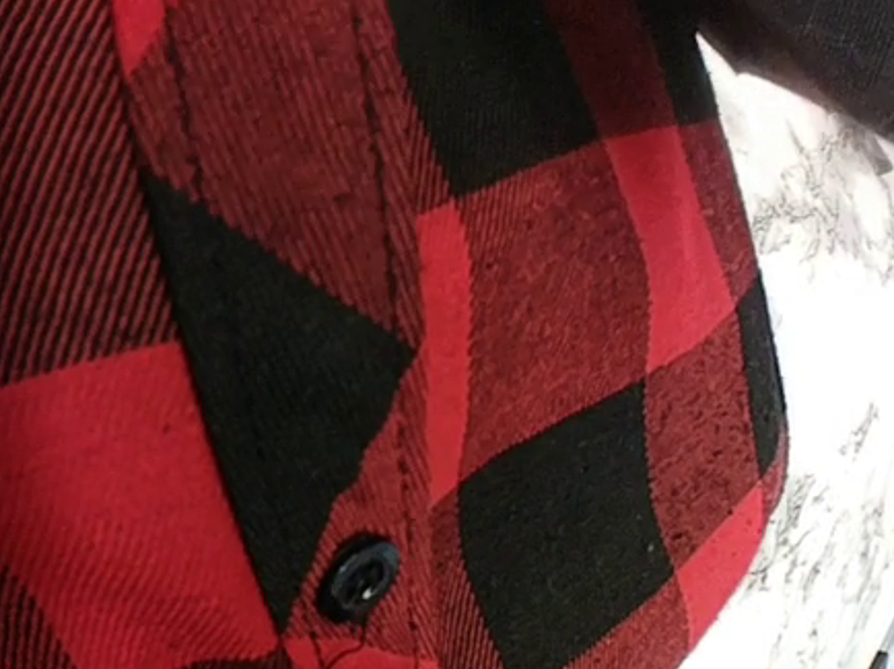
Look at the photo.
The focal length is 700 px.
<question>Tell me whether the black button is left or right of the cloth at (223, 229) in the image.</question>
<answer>Right</answer>
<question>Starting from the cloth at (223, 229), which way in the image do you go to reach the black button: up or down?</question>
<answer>Down</answer>
